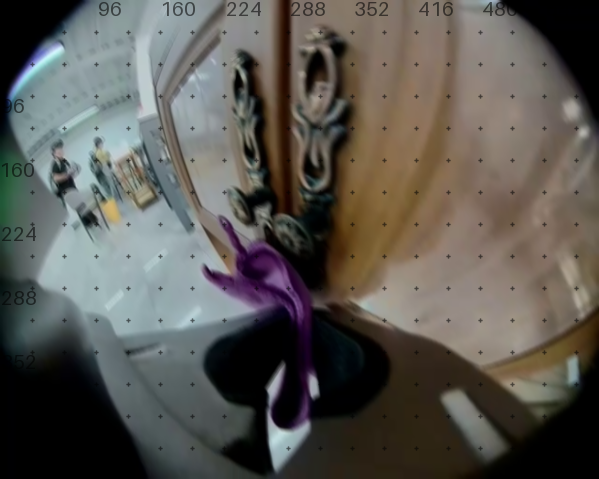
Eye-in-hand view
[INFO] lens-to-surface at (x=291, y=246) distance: 3 in
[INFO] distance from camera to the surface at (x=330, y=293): 4 in
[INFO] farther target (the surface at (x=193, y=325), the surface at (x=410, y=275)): the surface at (x=193, y=325)
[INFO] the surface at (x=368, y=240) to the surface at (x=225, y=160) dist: 5 in
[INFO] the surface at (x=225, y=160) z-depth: 4 in
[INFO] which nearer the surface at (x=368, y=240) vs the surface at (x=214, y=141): the surface at (x=368, y=240)
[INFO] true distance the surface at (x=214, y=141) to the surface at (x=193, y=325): 27 in
